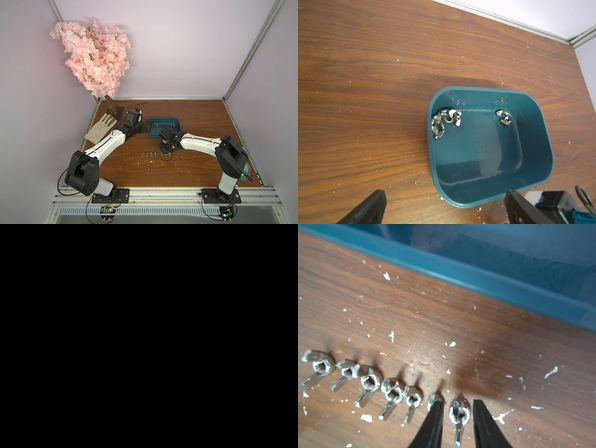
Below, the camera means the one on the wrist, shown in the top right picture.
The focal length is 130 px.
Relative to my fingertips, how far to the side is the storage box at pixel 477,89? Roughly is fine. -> Maybe 0.06 m right.
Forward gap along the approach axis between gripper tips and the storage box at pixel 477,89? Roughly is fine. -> About 0.15 m along the axis.
